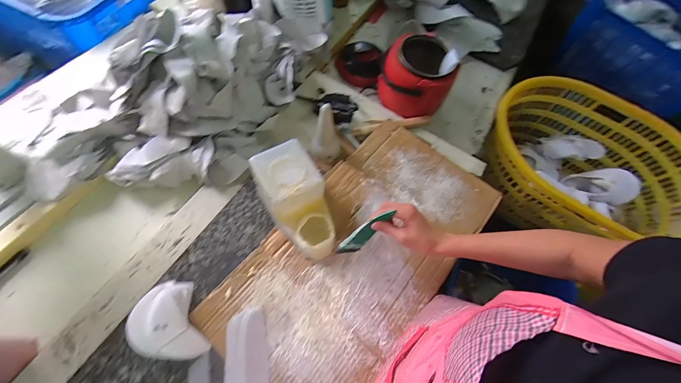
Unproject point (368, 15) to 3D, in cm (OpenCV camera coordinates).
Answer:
(9.2, -58.3, 98.0)

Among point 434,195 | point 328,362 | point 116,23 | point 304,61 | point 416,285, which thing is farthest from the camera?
point 116,23

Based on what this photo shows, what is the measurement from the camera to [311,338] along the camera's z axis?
0.531m

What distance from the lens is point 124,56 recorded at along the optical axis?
23.37 inches

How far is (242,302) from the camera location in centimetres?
54.7

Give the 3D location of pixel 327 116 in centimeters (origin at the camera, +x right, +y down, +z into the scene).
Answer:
(-2.7, -15.6, 61.5)

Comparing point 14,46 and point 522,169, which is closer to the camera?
point 522,169

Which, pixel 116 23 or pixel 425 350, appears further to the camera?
pixel 116 23

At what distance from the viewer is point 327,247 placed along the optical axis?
568 millimetres

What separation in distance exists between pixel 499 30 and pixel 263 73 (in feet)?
2.785

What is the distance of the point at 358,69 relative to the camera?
906 mm

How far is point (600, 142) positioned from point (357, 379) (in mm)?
1105

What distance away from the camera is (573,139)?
985 millimetres

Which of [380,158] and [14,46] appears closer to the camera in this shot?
[380,158]

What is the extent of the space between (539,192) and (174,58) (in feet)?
3.052

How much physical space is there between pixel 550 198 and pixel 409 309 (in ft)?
1.762

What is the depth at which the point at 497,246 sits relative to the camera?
1.558ft

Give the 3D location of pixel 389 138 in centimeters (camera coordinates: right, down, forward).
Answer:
(12.0, -13.2, 73.1)

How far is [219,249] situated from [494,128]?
845 millimetres

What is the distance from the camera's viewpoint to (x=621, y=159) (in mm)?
1000

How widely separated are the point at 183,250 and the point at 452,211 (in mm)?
584

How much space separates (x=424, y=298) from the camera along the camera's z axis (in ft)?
1.905

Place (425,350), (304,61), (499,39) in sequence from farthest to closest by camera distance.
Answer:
(499,39) > (304,61) > (425,350)
